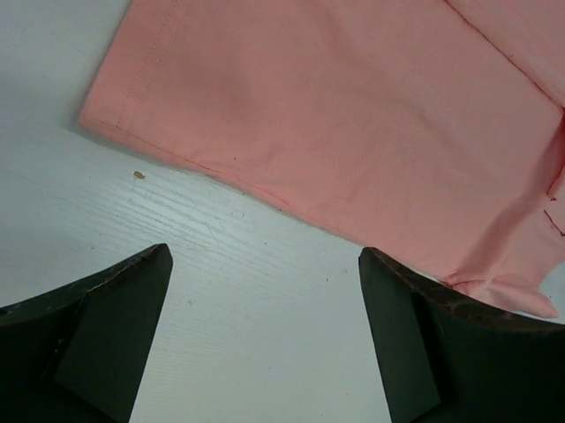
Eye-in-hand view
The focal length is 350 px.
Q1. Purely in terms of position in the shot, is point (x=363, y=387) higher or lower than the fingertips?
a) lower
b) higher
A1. a

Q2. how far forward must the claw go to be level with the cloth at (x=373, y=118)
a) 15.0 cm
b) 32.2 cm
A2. a

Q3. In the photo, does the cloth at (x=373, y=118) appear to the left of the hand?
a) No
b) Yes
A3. a

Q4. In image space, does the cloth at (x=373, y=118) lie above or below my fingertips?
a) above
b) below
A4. a

